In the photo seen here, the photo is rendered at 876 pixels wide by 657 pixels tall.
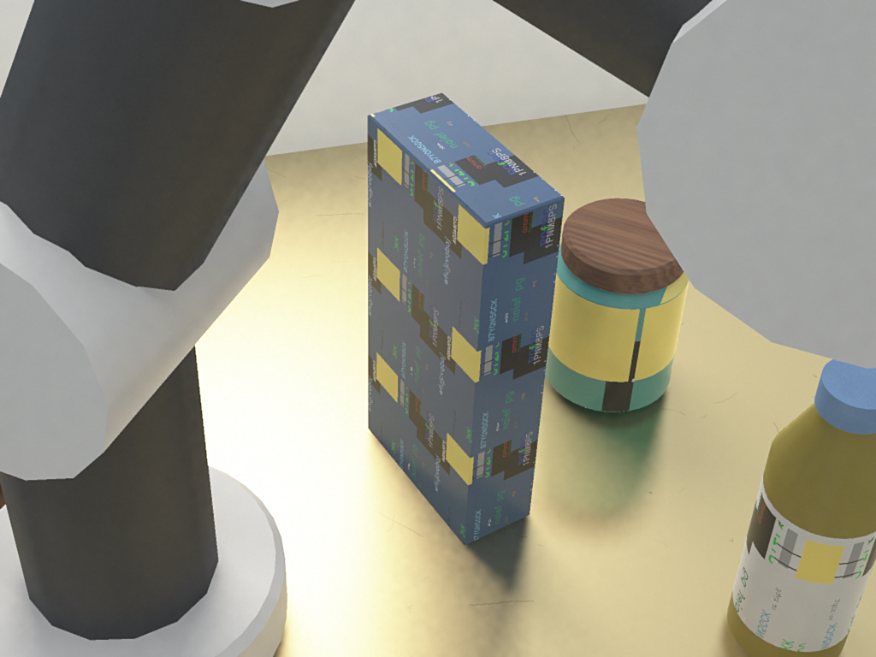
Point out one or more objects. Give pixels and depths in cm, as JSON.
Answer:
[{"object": "box", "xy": [458, 310], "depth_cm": 57.7}]

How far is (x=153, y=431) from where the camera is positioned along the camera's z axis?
1.652 feet

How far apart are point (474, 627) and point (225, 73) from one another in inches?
12.86

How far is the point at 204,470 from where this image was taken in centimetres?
55.5

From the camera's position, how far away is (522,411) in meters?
0.616

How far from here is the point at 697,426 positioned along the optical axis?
2.361 ft

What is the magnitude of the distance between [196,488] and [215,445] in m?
0.154

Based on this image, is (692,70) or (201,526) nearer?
(692,70)

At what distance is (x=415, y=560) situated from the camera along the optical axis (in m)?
0.646

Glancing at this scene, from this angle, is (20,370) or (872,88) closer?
(872,88)

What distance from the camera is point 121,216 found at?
0.412 m

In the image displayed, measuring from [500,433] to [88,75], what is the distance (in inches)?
11.51

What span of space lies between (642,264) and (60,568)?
300mm

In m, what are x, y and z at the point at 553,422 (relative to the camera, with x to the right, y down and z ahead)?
(0.059, 0.048, 0.719)

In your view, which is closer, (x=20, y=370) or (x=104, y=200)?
(x=104, y=200)

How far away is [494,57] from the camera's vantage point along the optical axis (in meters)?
0.898

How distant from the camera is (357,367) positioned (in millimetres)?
745

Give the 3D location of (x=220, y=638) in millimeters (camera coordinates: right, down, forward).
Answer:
(-88, 126, 567)
